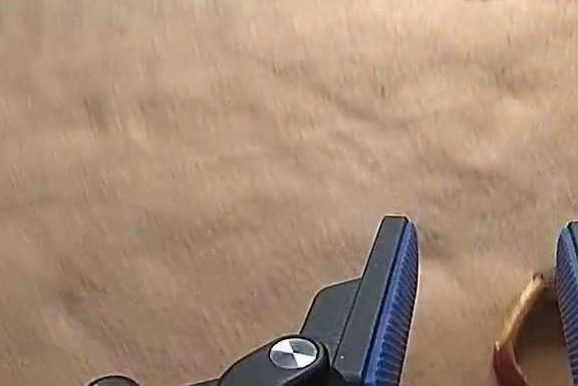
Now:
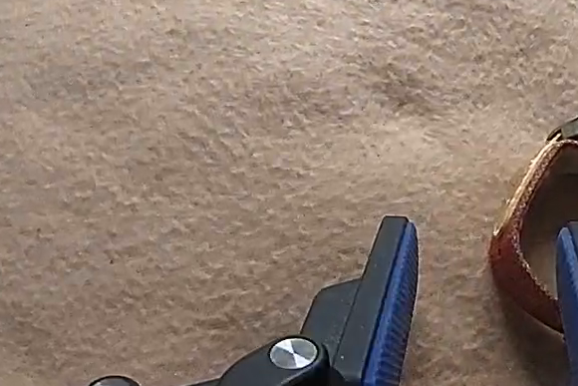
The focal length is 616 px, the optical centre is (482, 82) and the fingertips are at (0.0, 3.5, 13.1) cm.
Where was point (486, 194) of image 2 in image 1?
[490, 318]
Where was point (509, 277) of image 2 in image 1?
[508, 377]
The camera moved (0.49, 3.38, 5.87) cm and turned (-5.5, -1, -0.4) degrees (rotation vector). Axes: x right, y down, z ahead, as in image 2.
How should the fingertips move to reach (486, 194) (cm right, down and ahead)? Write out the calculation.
Same point in image 1: (490, 318)
Lens distortion: too large to triangulate
Depth: about 14.8 cm
Right of the camera = (x - centre x) * depth / focal length = (486 - 482) * 14.8 / 616 = 0.1 cm
Down from the camera = (y - centre y) * depth / focal length = (194 - 82) * 14.8 / 616 = 2.7 cm
Offset = (right, down, depth) - fingertips = (0.1, 2.7, 14.8) - (0.0, 3.5, 13.1) = (0.1, -0.8, 1.7) cm
Would closing now pinch that exact spot? no
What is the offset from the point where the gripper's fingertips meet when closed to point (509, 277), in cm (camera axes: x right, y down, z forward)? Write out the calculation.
Same point in image 1: (508, 377)
Lens distortion: too large to triangulate
Depth: about 13.2 cm
Right of the camera = (x - centre x) * depth / focal length = (509 - 482) * 13.2 / 616 = 0.6 cm
Down from the camera = (y - centre y) * depth / focal length = (277 - 82) * 13.2 / 616 = 4.2 cm
Offset = (right, down, depth) - fingertips = (0.6, 4.2, 13.2) - (0.0, 3.5, 13.1) = (0.6, 0.7, 0.1) cm
Would closing now pinch that exact spot? yes
